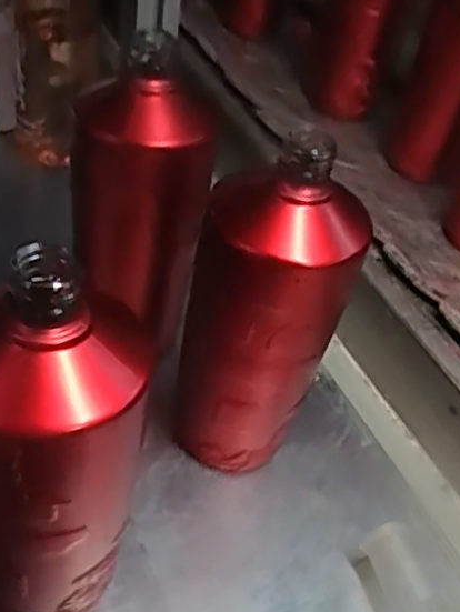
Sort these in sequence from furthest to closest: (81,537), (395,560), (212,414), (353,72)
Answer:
(353,72) > (212,414) > (395,560) > (81,537)

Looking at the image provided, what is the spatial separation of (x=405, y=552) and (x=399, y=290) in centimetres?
23.5

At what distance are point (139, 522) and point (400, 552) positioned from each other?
0.15 meters

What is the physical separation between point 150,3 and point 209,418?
0.42m

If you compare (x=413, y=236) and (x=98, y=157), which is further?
(x=413, y=236)

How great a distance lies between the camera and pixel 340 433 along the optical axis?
49.1 centimetres

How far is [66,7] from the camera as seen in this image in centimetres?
66.2

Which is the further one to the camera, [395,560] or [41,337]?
[395,560]

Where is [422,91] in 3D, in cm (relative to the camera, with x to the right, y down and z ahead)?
(17.2, -19.0, 67.2)

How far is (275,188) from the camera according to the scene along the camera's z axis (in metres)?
0.35

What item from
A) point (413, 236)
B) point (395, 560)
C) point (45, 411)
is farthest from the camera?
point (413, 236)

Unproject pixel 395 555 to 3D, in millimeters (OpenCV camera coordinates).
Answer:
(91, 139, 384)

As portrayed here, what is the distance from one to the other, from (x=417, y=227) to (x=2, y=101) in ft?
1.32

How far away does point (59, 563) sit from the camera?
0.29m

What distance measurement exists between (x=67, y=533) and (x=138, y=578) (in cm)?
12.4

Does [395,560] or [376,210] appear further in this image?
[376,210]

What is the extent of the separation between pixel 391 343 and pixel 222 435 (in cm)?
18.2

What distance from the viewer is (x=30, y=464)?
0.24 meters

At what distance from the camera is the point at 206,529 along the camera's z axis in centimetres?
41.4

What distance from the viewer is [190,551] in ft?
1.31

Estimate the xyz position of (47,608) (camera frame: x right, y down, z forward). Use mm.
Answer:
(-87, 144, 319)

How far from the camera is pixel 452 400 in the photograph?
19.83 inches

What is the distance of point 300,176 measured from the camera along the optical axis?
1.122 ft
